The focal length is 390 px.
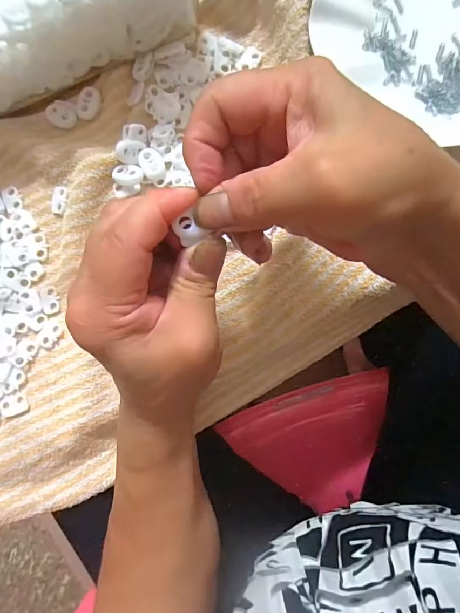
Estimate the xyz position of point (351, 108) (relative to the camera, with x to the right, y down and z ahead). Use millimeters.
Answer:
(43, -71, 138)

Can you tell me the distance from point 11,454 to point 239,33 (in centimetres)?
33.1

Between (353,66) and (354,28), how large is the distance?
28 mm

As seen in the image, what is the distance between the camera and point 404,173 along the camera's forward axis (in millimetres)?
135

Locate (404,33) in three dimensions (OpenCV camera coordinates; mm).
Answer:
(115, -180, 256)

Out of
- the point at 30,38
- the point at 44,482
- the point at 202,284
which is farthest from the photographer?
the point at 44,482

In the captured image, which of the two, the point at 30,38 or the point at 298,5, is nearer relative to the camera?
the point at 30,38

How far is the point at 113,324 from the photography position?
0.527ft

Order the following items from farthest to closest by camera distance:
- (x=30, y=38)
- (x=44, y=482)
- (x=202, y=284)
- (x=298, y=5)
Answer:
(x=44, y=482), (x=298, y=5), (x=30, y=38), (x=202, y=284)

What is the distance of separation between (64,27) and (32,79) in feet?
0.142

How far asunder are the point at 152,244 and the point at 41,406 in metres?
0.167

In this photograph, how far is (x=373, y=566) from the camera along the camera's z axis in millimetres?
223

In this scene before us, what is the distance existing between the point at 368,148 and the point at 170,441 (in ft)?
0.545

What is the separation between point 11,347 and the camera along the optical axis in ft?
0.846

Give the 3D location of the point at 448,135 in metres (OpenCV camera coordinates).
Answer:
(0.133, -0.104, 0.236)

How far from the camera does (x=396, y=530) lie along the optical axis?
23.3 centimetres

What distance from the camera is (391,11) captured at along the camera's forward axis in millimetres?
258

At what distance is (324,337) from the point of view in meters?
0.281

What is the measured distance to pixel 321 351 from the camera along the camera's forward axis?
291 millimetres

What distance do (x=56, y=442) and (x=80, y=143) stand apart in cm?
20.2

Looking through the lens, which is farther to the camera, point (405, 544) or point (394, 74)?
point (394, 74)

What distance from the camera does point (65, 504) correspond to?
26.9 cm

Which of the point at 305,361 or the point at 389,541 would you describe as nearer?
the point at 389,541
